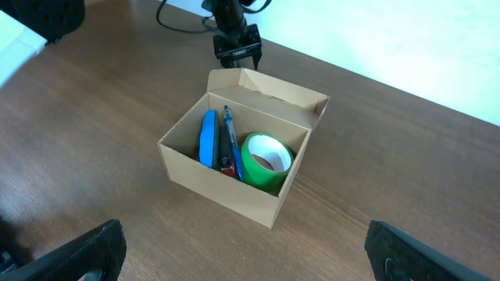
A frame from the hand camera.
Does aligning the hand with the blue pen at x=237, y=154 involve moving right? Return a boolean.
False
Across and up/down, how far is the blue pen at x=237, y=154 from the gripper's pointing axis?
The alignment correction needed for the blue pen at x=237, y=154 in gripper coordinates is 0.7 inches to the left and 4.5 inches down.
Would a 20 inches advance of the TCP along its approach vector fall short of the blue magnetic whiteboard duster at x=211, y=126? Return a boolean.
False
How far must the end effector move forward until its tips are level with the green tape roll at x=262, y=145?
Around 12.8 inches to go.
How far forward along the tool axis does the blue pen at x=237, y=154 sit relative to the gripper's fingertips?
About 11.0 inches, forward only.
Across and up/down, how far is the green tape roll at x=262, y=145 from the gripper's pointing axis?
To line the gripper up with the green tape roll at x=262, y=145 in its own frame, it should move 0.9 inches to the right and 4.8 inches down.
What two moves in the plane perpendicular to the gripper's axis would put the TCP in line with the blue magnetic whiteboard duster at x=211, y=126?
Go 2.5 inches to the left and 3.3 inches down.
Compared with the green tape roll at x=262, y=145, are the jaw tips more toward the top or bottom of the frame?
The jaw tips are closer to the bottom edge than the green tape roll at x=262, y=145.
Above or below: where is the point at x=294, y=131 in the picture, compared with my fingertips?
The point at x=294, y=131 appears above the fingertips in the picture.
